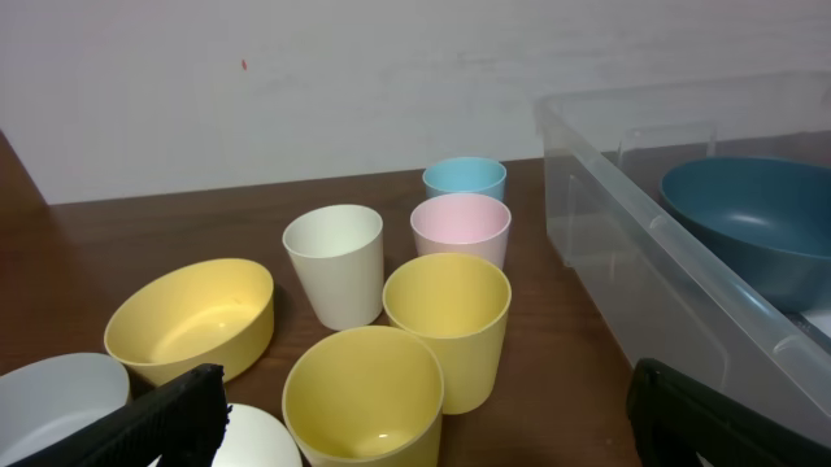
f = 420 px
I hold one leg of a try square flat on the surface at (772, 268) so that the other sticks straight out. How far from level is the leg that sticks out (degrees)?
16
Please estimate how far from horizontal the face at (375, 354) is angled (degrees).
79
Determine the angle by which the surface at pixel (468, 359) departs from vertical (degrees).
8
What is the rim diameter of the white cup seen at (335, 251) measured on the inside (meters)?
0.072
